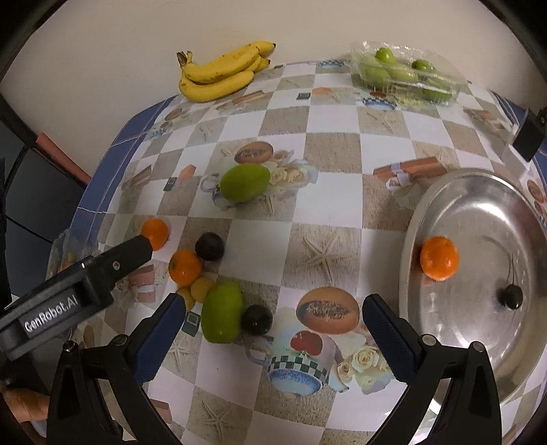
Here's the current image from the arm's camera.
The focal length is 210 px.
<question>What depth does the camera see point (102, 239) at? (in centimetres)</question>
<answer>29.8</answer>
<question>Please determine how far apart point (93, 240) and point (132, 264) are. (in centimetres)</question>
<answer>34.5</answer>
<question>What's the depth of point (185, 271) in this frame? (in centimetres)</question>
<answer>18.2</answer>
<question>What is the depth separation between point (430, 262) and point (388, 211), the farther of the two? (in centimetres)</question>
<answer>4.8</answer>
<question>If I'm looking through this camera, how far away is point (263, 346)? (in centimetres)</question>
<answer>16.2</answer>
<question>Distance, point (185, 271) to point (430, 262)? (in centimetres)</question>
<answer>21.0</answer>
